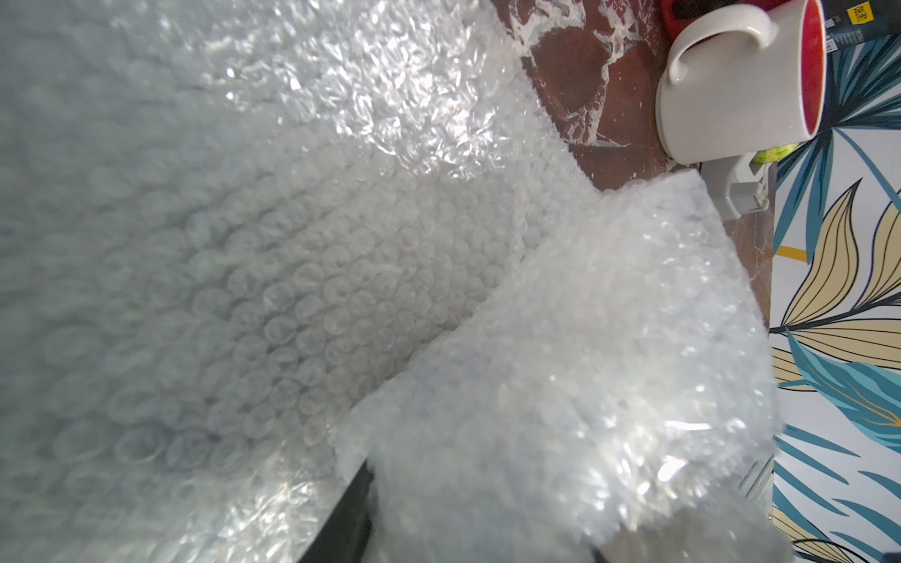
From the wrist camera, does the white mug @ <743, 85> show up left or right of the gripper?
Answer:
right
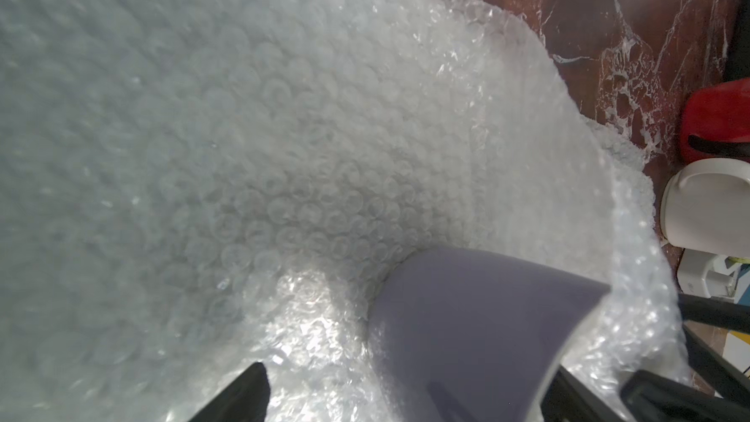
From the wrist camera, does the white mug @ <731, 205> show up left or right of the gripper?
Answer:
right
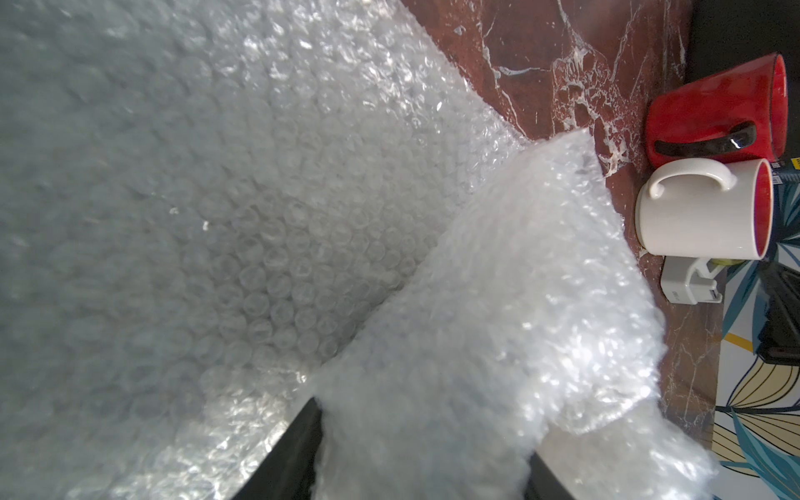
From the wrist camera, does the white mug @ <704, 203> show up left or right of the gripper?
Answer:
right
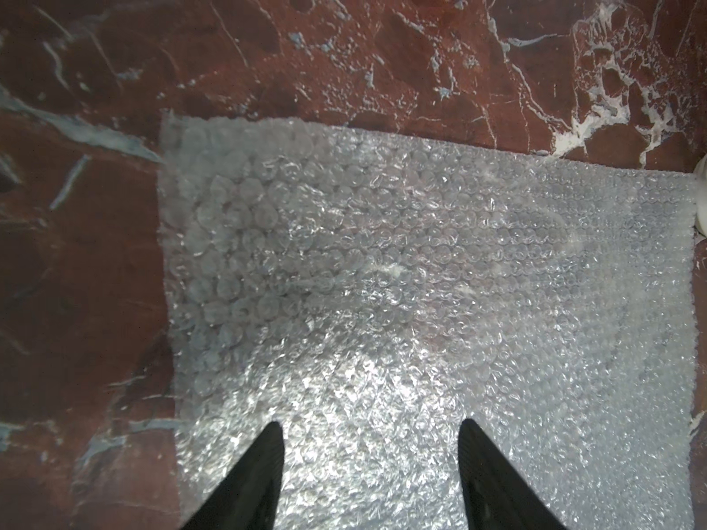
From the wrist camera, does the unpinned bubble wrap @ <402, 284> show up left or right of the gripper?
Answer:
right
